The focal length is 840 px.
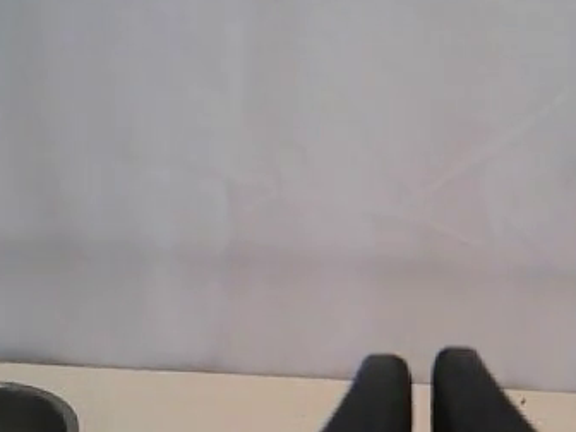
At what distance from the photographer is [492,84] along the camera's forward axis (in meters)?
0.656

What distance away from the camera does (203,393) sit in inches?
28.87

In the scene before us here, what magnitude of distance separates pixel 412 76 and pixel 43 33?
11.55 inches

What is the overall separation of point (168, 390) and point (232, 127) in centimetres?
23.1

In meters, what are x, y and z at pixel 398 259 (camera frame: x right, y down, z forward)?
(0.094, 0.037, 0.715)

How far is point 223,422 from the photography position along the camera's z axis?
68.6 cm

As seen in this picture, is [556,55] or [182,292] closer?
[556,55]

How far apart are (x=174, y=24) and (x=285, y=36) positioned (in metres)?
0.088

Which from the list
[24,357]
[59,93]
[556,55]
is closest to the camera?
[556,55]

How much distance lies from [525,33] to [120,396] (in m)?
0.445

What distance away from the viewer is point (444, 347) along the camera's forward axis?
734 millimetres

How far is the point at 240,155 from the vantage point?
27.79 inches

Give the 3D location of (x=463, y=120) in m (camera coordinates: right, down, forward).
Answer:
(0.141, -0.077, 0.668)

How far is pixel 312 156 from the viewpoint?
69.7 cm

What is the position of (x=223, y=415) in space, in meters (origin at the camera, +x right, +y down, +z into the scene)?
(-0.051, 0.162, 0.698)

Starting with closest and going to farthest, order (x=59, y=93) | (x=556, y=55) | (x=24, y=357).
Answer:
1. (x=556, y=55)
2. (x=59, y=93)
3. (x=24, y=357)

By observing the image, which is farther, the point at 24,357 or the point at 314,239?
the point at 24,357

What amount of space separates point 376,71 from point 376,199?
0.351 ft

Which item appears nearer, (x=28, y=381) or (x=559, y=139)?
(x=559, y=139)

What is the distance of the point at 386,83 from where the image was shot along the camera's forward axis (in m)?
0.668

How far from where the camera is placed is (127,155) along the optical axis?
2.368 feet

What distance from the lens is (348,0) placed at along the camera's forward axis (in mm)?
653

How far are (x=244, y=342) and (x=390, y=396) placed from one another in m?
0.671
